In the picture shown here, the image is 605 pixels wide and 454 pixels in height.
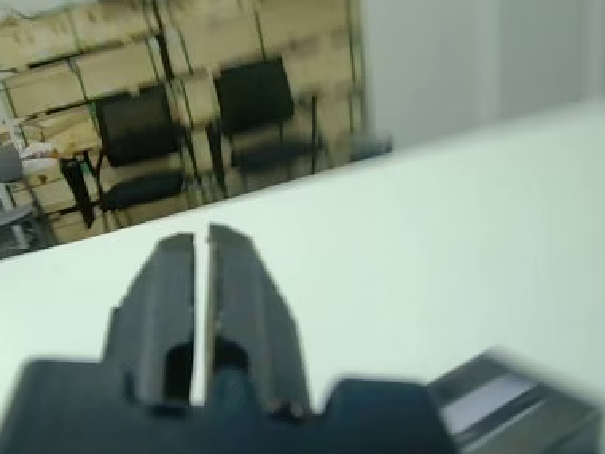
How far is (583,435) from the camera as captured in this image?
205 mm

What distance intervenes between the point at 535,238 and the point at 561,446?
0.740 feet

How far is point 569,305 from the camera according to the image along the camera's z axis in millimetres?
311

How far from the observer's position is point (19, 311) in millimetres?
405

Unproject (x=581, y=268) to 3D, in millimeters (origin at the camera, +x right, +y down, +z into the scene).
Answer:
(177, 29, 350)

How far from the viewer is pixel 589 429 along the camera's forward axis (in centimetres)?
20.7

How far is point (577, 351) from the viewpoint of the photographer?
0.895ft

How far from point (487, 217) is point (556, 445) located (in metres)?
0.270

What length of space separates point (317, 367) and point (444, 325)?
82 millimetres

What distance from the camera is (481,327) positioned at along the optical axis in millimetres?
301

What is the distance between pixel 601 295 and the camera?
1.040ft

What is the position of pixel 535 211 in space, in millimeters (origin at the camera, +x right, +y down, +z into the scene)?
(188, -10, 447)

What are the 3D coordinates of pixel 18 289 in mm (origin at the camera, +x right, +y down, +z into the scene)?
(-304, 64, 455)

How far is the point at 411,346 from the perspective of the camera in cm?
29.3

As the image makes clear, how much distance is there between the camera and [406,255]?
0.400m
